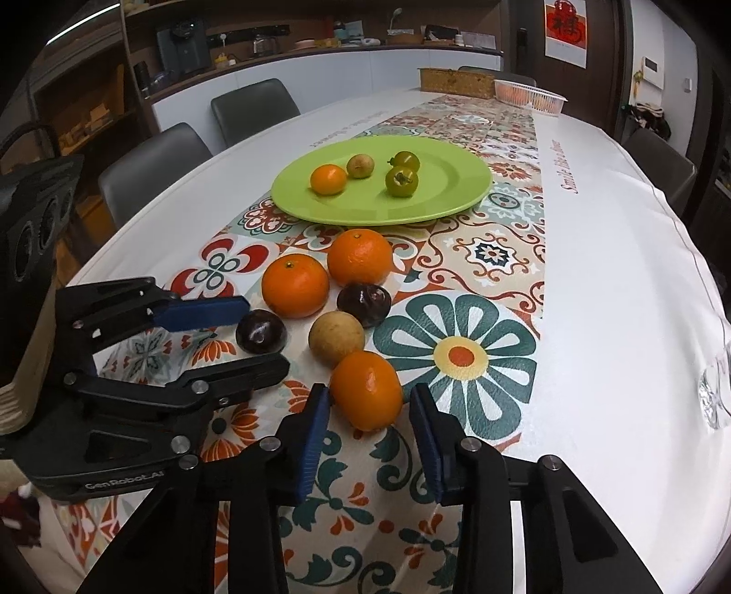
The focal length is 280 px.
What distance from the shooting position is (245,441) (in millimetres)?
122

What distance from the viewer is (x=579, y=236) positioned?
198 millimetres

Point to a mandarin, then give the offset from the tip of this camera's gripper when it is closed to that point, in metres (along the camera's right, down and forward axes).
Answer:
[367, 396], offset (-0.002, -0.005, -0.023)

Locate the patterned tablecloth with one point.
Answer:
(594, 238)

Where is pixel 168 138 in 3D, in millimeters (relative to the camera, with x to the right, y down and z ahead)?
(-628, -550, 577)

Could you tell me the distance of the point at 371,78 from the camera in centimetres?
144.5

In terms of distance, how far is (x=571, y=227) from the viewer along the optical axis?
0.675 feet

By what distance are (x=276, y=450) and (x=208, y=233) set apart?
0.844 feet

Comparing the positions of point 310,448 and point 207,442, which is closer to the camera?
point 310,448

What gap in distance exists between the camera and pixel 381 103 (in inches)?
23.61

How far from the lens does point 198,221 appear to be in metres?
0.273

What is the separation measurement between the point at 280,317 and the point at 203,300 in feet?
0.160

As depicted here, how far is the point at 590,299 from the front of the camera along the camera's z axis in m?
0.155

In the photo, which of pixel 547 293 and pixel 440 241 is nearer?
pixel 547 293

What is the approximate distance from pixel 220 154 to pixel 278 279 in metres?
0.503

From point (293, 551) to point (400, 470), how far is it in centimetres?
6.3

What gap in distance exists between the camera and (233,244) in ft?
0.747

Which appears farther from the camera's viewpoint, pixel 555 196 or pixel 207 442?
pixel 555 196

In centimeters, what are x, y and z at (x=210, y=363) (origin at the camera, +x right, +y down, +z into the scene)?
(-9.8, 3.0, 15.1)

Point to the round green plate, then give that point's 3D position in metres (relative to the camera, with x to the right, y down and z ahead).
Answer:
[448,183], at (0.076, -0.126, 0.244)
